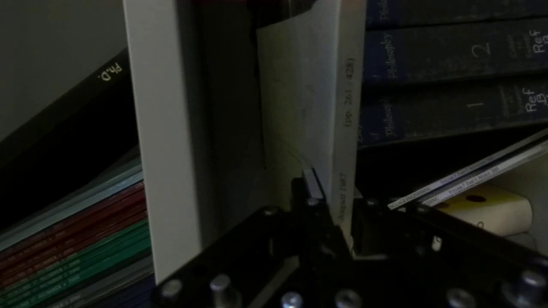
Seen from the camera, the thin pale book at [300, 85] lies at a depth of 0.174 meters.
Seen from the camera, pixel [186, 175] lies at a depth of 0.155 meters.
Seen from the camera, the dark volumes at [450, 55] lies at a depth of 0.249 meters.
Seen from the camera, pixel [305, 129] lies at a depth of 0.168 meters.
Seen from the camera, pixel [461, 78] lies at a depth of 0.251 meters.
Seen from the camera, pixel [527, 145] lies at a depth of 0.317 meters.
